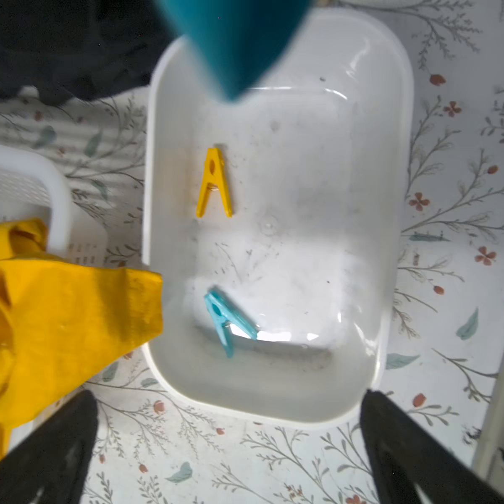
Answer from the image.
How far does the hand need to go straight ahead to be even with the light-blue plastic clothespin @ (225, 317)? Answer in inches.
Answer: approximately 5.3 in
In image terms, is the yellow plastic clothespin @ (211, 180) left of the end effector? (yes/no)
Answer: yes
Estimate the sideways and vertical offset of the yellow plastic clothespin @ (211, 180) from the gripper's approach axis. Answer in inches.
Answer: left 0.8 in; up 1.0 in
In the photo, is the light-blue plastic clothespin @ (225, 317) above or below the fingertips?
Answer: above
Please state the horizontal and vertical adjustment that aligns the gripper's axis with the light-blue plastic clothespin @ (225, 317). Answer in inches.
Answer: left 0.3 in; down 3.0 in
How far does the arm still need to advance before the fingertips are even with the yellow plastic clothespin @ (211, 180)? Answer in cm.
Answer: approximately 18.4 cm
